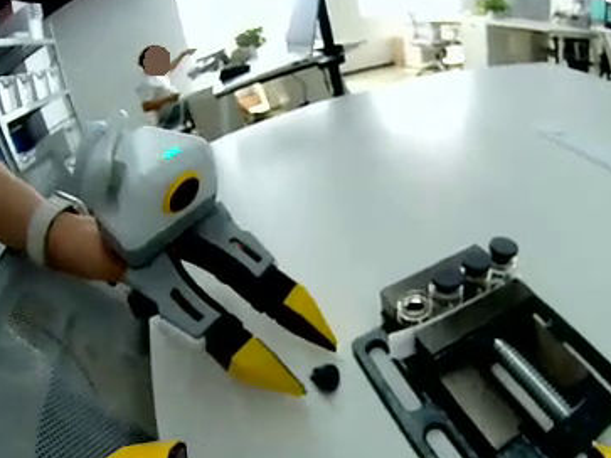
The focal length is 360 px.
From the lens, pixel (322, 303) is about 11.2 inches away.
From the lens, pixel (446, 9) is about 152.1 inches away.
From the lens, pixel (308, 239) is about 14.2 inches away.
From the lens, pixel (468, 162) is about 16.5 inches away.
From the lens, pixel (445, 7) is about 151.7 inches away.
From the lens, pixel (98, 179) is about 6.8 inches away.
